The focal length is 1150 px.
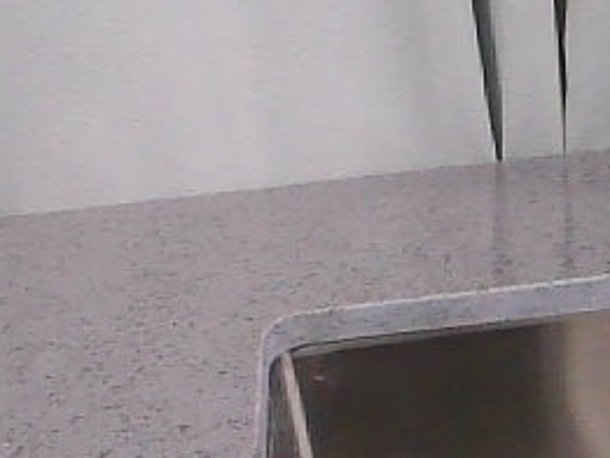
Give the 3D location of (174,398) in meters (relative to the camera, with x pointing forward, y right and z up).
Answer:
(0.410, -0.047, -0.060)

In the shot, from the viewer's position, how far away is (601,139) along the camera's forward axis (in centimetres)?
61.5

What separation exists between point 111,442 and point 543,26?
0.332 m

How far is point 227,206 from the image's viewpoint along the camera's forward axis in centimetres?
60.0

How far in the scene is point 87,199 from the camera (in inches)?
24.46

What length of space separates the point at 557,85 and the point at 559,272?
16.4cm

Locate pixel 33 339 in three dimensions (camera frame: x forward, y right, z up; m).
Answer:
(0.473, -0.110, -0.045)

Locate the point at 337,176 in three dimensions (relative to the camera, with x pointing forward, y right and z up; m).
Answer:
(0.621, 0.017, 0.028)

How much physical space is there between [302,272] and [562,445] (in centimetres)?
13.4

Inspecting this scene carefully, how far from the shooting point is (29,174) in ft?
2.021

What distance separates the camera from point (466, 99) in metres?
0.607

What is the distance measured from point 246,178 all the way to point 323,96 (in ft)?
0.198

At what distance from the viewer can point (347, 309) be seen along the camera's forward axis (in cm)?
46.7

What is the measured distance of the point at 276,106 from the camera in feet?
1.999

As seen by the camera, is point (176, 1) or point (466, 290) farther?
point (176, 1)

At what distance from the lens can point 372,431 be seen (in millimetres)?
464

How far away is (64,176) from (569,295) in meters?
0.285

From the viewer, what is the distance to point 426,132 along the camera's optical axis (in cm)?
61.4

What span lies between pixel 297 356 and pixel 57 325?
0.108 metres

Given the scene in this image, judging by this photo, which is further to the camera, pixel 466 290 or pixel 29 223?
pixel 29 223
